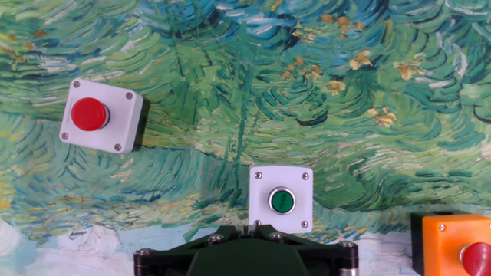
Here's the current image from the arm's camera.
To look directly at the red button @ column 89, row 111, should a person facing the camera head-on turn left or right?
a) right b) left
-> a)
Approaching the green button @ column 281, row 199 to sweep it apart from the red button @ column 89, row 111: come at it from the left or right, in camera terms?
a) left b) right
-> a)
Which of the red button @ column 89, row 111 or the green button @ column 281, row 199 leaves more empty space between itself and the bottom of the image?
a) the red button b) the green button
-> a)
Suppose the image is a map with north at the bottom. Is the green button @ column 281, row 199 north of the red button @ column 89, row 111?
a) no b) yes
-> b)
